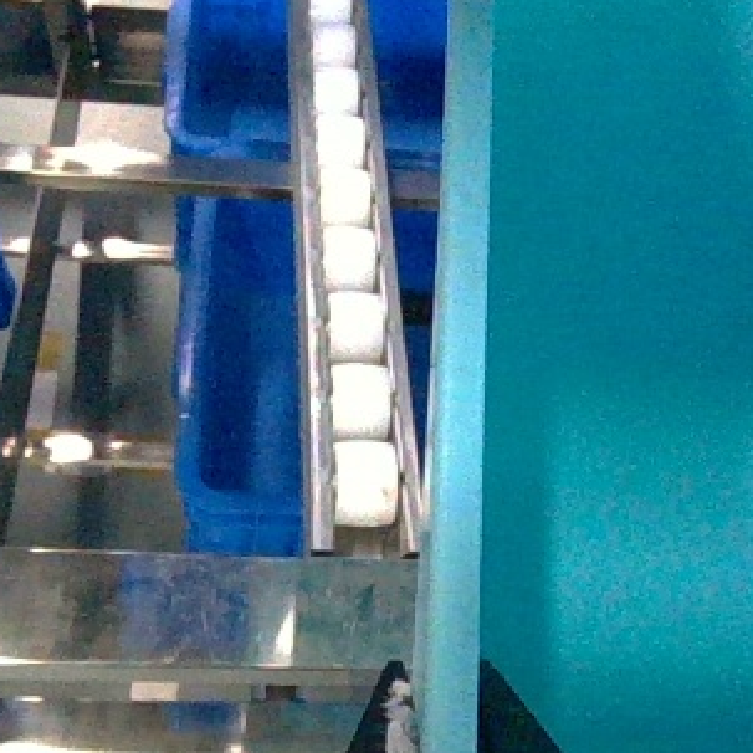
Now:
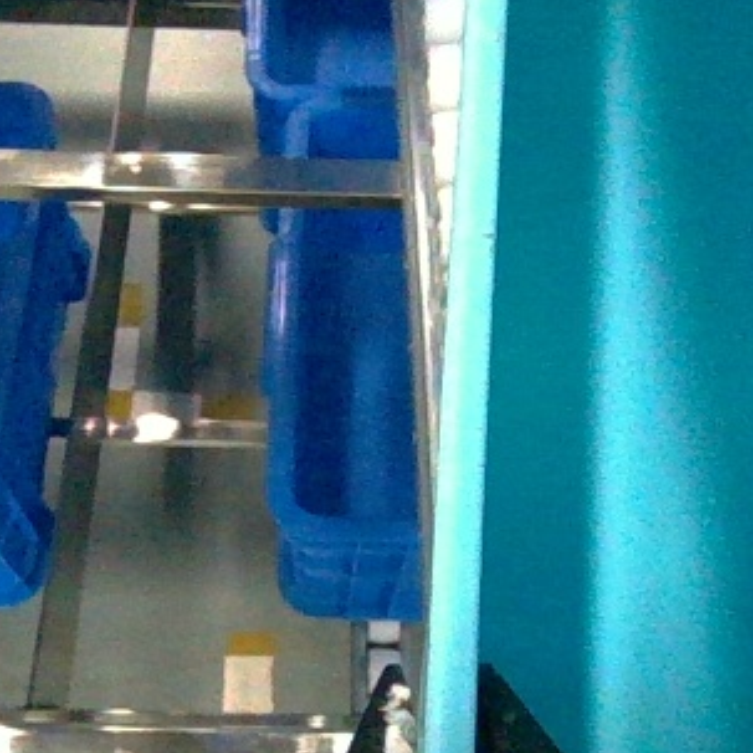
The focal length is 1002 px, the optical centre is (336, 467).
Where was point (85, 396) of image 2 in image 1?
[5, 420]
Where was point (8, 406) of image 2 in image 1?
out of view
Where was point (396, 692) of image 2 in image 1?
on the gripper
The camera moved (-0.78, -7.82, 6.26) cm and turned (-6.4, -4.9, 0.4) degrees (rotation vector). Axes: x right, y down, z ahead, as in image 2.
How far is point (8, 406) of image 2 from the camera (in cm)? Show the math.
In image 1: out of view, so can't triangulate
Estimated depth ≈ 56.3 cm
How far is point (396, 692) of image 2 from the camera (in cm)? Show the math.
In image 1: it moves with the camera, so can't triangulate
Estimated depth ≈ 8.7 cm
